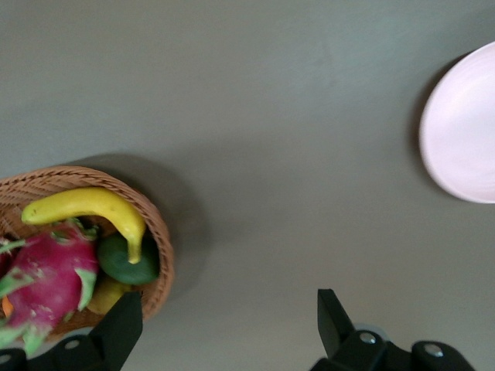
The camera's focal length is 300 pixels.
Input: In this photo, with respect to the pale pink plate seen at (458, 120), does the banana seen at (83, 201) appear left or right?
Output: Left.
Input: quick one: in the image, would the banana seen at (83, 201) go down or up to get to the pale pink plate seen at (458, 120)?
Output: Up.
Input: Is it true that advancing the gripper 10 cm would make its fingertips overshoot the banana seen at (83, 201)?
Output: No.
